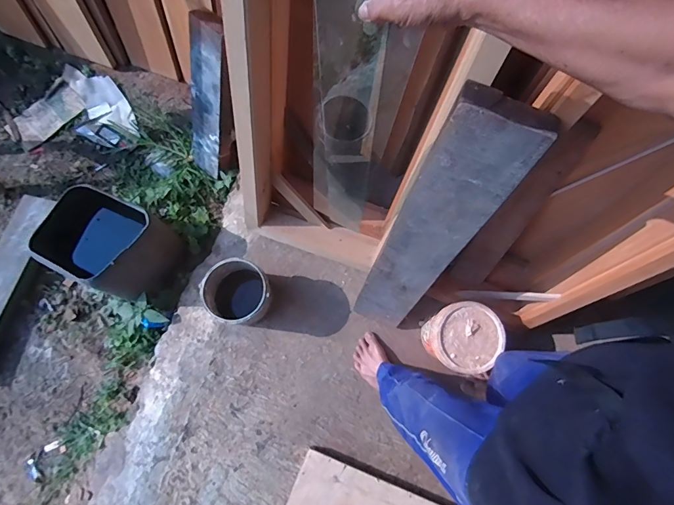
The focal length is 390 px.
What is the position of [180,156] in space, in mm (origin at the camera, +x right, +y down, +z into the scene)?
(-598, -369, 1502)

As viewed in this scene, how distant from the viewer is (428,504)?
1.135m

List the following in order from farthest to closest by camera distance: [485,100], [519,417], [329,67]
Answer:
1. [329,67]
2. [485,100]
3. [519,417]

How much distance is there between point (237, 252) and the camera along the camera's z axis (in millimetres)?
1305

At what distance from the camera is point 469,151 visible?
625 mm

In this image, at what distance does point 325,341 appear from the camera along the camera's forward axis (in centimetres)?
126.3

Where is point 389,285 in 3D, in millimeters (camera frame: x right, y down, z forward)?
(143, 90, 1057)

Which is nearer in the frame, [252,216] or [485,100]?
[485,100]

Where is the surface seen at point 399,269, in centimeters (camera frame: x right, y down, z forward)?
(15.7, 4.2, 97.7)

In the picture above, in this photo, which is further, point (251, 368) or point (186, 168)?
point (186, 168)

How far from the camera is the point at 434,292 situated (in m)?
1.232

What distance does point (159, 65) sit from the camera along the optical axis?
1452mm

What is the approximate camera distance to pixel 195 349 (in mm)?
1247

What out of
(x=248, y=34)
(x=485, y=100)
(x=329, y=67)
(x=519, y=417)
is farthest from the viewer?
(x=329, y=67)

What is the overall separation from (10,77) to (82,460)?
1474 millimetres

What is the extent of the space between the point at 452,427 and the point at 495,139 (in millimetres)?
478

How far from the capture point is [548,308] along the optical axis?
43.13 inches

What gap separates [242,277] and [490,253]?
31.42 inches

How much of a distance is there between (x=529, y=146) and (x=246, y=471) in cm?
115.2

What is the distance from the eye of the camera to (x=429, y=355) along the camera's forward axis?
1266mm

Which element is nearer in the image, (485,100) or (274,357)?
(485,100)

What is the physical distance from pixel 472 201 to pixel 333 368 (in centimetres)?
75.0

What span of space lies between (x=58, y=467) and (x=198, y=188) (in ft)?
3.351
